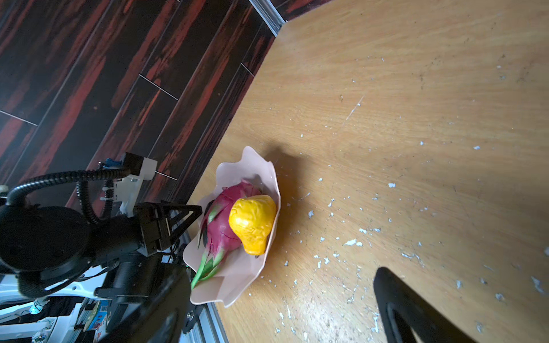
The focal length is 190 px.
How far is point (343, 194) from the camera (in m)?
0.268
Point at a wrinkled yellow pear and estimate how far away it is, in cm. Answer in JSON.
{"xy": [252, 215], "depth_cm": 25.4}
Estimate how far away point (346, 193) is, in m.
0.266
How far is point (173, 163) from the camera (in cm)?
66.2
